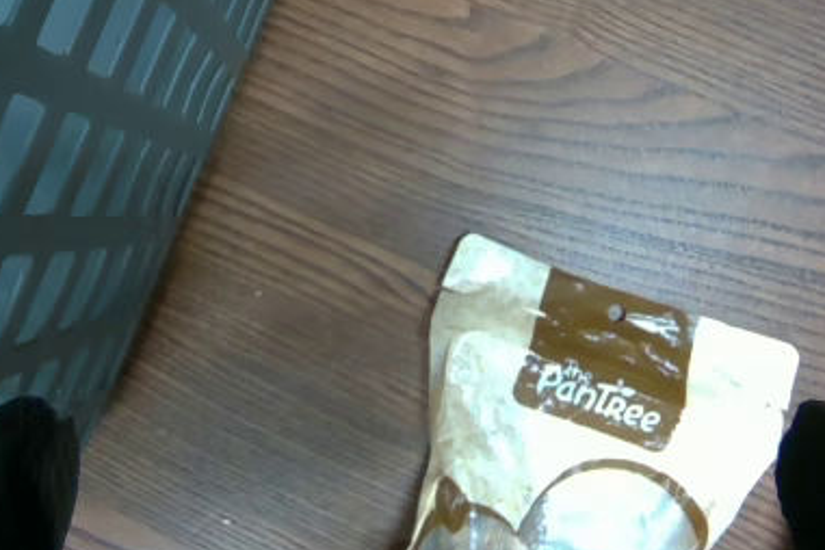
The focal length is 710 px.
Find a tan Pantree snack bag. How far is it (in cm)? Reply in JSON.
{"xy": [609, 403], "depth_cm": 29.9}
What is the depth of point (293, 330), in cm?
32.6
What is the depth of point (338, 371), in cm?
32.3
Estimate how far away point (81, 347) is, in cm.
25.3
